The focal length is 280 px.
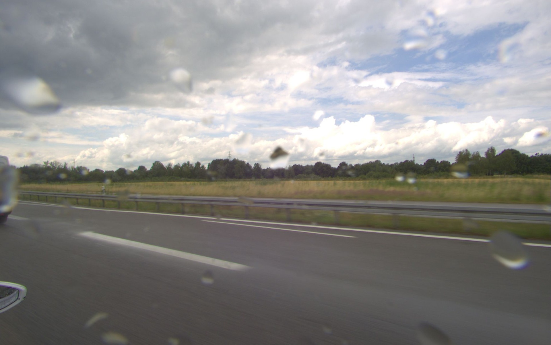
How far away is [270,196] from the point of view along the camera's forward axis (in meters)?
23.8

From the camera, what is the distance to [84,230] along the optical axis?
863 cm

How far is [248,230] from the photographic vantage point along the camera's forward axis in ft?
28.6

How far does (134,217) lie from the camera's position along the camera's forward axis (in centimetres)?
1211

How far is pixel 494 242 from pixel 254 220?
8179mm

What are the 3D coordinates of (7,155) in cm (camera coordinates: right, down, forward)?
(-915, -72, 960)

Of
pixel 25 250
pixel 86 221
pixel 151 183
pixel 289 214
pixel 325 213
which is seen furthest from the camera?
pixel 151 183

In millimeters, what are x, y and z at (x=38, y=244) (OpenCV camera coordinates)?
(-5675, 1533, 6739)

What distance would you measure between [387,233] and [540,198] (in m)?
13.0

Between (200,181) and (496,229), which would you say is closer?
(496,229)

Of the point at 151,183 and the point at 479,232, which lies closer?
the point at 479,232

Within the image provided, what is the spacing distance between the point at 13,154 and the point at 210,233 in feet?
25.1

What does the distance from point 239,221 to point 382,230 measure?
5.09 m

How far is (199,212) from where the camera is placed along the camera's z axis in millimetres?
14219

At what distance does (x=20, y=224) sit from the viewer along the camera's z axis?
31.4ft

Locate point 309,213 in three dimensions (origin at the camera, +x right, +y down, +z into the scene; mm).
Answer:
(1580, 1610, 13233)

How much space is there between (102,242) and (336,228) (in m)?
6.66

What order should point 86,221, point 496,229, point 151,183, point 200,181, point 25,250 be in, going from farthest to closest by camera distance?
point 151,183 > point 200,181 > point 86,221 > point 496,229 > point 25,250

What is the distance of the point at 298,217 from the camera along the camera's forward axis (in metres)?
11.3

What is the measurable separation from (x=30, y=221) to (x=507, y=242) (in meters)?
14.6

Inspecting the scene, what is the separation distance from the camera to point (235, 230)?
8869mm

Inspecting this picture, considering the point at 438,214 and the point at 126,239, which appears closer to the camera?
the point at 126,239

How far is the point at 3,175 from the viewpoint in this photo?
9436mm
